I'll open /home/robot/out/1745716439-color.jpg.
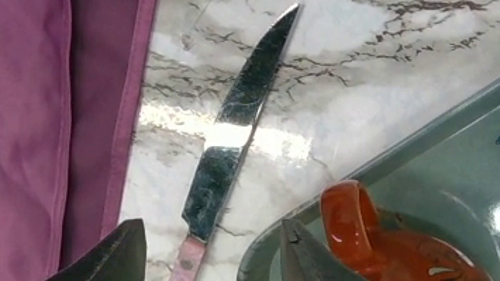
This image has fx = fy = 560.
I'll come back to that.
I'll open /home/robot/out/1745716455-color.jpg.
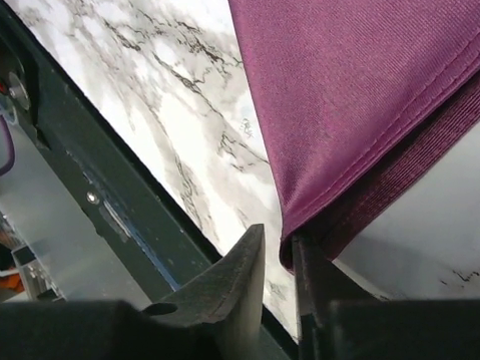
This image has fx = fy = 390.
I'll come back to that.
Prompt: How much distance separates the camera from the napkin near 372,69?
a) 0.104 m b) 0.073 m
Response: a

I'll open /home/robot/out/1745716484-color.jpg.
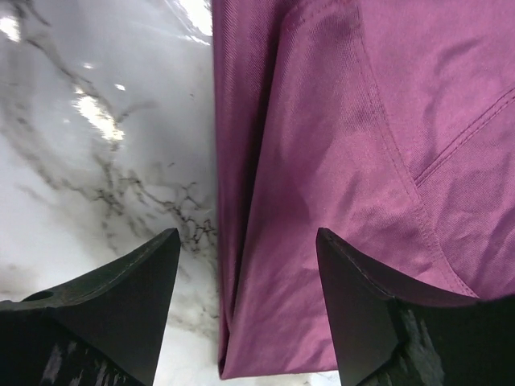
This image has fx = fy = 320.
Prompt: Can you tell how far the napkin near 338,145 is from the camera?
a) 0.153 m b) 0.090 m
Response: a

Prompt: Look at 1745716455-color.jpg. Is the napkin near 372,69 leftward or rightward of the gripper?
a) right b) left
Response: a

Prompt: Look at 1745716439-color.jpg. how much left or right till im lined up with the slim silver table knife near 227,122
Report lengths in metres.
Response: 0.004 m right

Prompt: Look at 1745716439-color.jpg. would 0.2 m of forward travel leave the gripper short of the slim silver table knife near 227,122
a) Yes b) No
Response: b

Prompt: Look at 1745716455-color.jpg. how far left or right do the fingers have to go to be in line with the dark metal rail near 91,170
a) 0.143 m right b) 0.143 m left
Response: b

